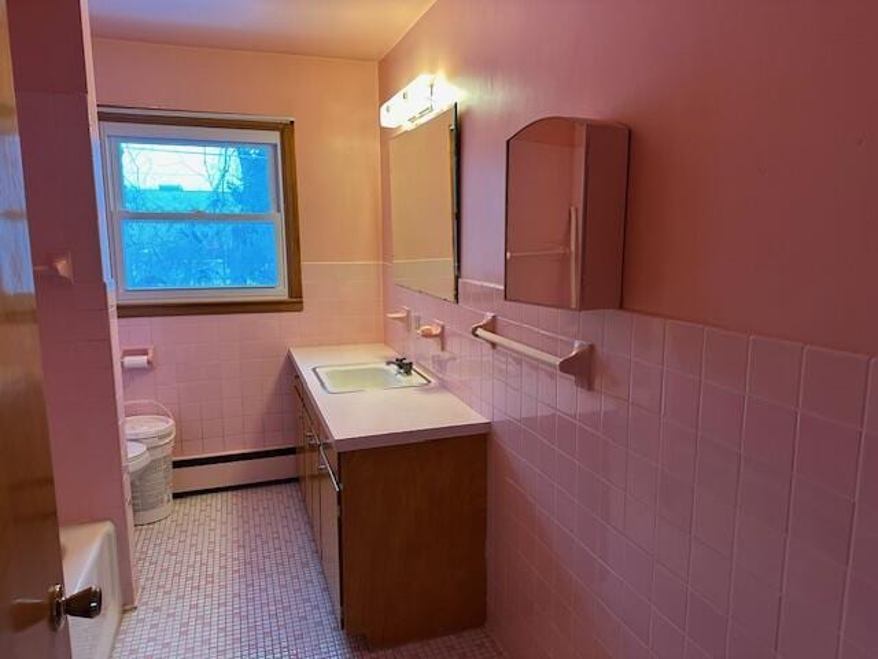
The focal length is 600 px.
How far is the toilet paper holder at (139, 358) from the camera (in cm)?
323.6
